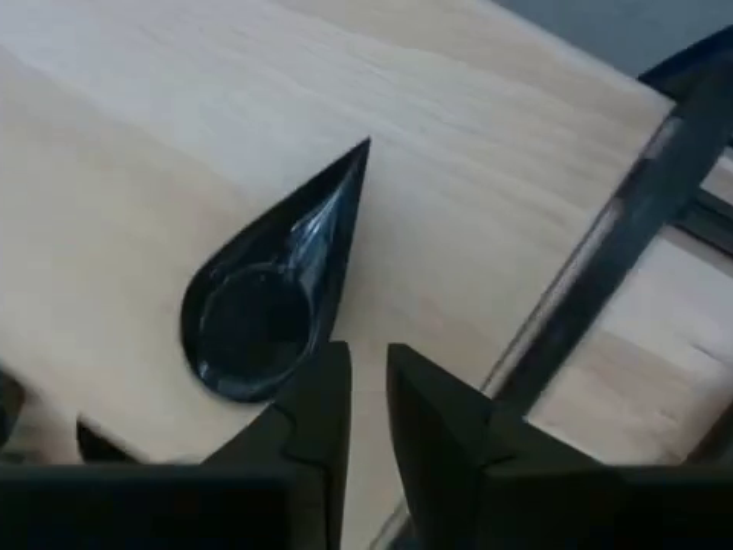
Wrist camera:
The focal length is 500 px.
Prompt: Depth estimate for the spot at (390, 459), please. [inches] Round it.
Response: 6 in.

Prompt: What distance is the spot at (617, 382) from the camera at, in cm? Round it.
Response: 31 cm.

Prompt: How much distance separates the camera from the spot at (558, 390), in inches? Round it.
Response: 12 in.

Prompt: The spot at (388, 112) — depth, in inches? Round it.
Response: 6 in.

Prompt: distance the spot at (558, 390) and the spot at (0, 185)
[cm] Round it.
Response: 30 cm.

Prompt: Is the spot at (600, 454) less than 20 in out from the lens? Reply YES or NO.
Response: YES.

